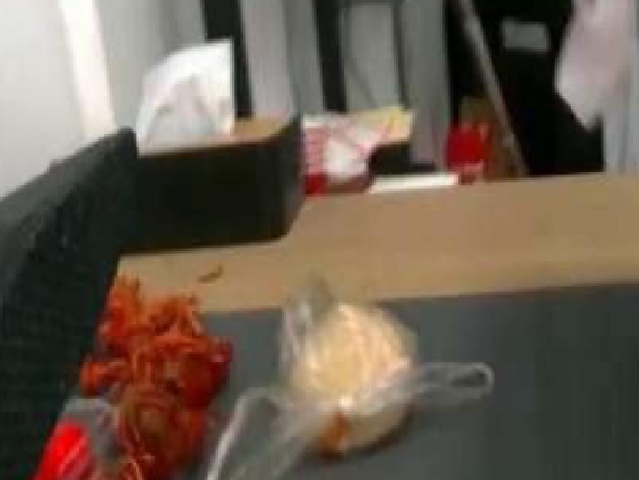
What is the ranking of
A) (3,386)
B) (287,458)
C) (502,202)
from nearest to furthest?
(3,386), (287,458), (502,202)

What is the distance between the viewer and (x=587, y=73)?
0.266m

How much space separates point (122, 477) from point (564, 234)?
15.60 inches

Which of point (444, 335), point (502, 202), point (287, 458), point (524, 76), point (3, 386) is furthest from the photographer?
point (524, 76)

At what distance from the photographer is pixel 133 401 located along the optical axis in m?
0.481

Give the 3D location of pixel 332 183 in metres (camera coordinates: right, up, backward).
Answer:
(0.020, 0.066, -1.171)

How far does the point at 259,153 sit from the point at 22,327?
633mm

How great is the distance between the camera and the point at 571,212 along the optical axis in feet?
2.266

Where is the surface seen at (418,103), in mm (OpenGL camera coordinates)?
(264, 273, -2001)

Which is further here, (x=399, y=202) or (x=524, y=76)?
(x=524, y=76)

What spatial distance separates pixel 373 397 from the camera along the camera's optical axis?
43.3cm

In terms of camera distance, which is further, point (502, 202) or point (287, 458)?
point (502, 202)

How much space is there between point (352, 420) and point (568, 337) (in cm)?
16.7

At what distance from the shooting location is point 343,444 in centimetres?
44.7

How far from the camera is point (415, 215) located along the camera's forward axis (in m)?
0.749

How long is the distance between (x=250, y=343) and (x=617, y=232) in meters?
0.314

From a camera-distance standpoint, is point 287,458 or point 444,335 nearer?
point 287,458

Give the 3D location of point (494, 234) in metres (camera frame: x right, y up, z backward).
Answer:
(0.157, 0.004, -0.680)

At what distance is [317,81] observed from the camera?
1.433 metres

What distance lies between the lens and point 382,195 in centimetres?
80.6

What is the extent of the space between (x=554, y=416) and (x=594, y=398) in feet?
0.090

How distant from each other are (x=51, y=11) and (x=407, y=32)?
1.164 meters

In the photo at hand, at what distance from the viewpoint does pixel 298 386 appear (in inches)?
17.64
